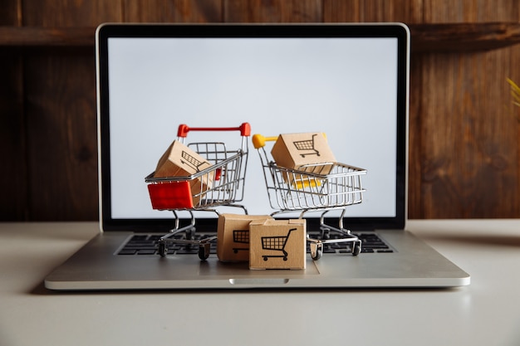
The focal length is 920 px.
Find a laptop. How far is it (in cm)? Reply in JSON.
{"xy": [271, 106], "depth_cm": 106.2}
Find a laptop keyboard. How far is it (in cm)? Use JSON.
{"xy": [192, 250], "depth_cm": 93.5}
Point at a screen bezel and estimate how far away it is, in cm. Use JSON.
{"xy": [251, 33], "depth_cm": 105.2}
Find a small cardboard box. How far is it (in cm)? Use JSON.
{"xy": [184, 168], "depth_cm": 90.6}
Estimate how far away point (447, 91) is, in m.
1.163
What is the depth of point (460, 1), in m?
1.157
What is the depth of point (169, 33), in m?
1.049
